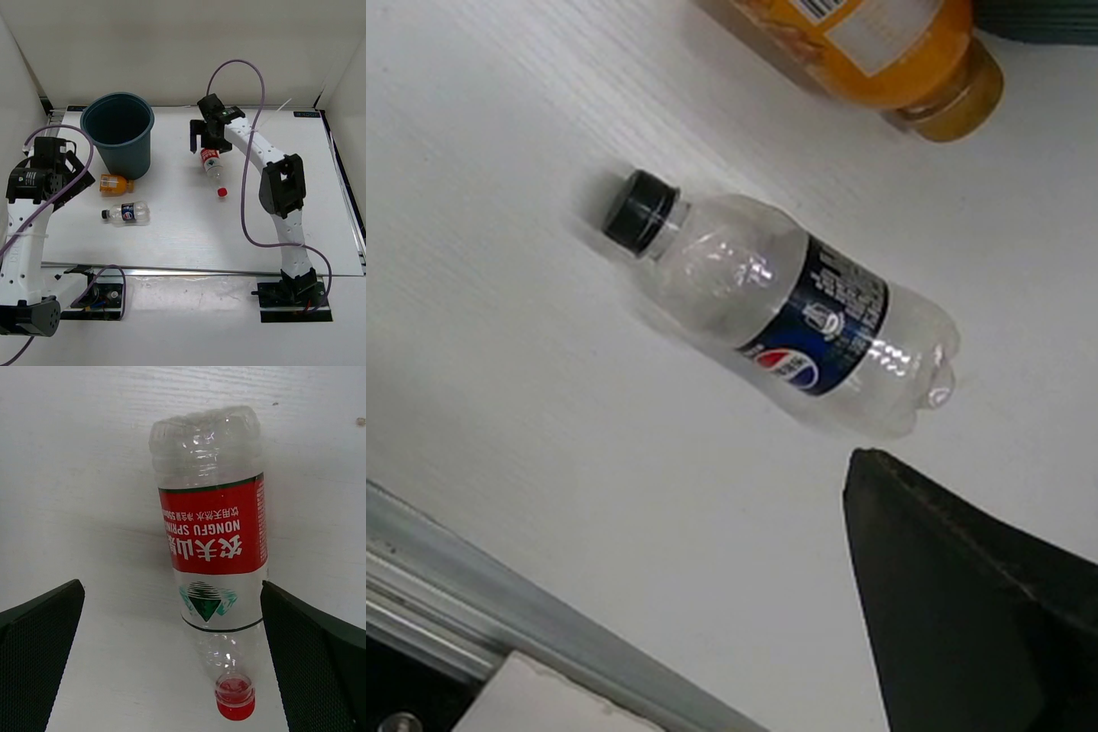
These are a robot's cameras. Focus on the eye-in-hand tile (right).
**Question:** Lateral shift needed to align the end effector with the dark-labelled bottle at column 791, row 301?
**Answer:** Right: 3 in

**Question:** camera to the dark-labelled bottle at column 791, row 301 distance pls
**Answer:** ~13 in

